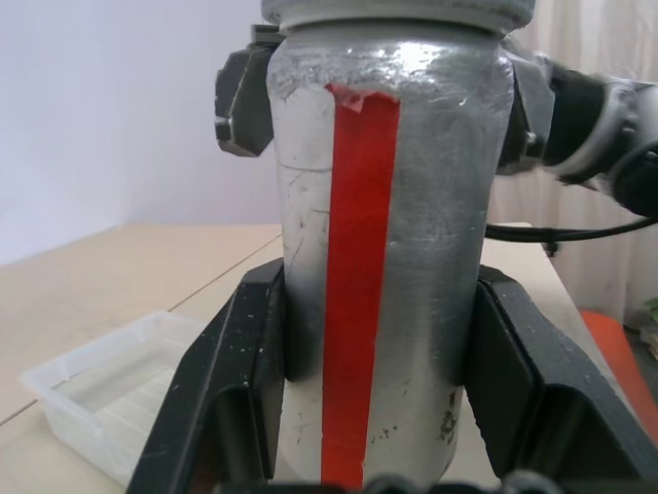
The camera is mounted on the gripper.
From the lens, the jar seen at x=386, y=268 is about 7 cm away.
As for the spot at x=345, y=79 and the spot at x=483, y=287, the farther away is the spot at x=483, y=287.
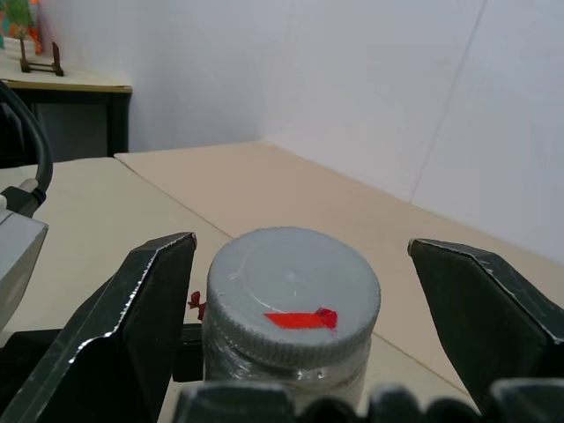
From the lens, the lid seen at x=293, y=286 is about 8 cm away.
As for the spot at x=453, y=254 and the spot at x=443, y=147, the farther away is the spot at x=443, y=147.
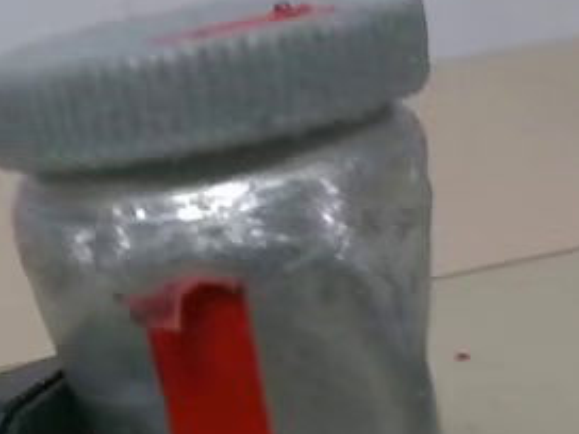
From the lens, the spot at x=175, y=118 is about 7 cm away.
